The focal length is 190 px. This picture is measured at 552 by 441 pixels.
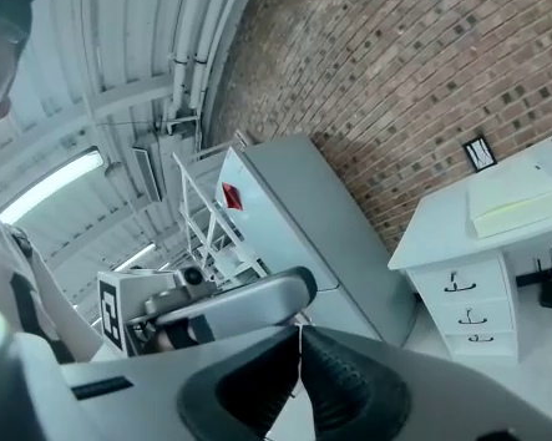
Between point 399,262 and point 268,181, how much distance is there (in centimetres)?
67.2

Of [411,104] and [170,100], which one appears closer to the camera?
[411,104]

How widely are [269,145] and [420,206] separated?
2.829 ft

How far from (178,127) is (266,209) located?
1.791 m

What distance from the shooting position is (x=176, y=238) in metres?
4.241

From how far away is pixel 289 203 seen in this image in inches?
36.39

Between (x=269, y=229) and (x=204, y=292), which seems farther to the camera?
(x=269, y=229)

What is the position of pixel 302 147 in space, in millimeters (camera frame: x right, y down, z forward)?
(152, -448, 1119)

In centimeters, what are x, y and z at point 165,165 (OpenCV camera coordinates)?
(-138.7, -69.8, 221.5)

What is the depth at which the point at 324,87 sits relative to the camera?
99.9 cm

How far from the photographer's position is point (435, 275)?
489 millimetres

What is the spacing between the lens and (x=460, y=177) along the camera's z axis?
67.7 centimetres

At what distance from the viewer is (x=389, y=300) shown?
3.212 feet

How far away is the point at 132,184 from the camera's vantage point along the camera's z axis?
2538 mm

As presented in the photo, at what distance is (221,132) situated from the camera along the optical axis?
79.24 inches

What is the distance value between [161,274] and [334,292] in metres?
0.870

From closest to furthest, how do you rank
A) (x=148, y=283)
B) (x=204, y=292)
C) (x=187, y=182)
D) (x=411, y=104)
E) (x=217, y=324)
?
(x=217, y=324), (x=148, y=283), (x=204, y=292), (x=411, y=104), (x=187, y=182)

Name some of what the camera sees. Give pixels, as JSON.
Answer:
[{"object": "folder", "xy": [515, 199]}]
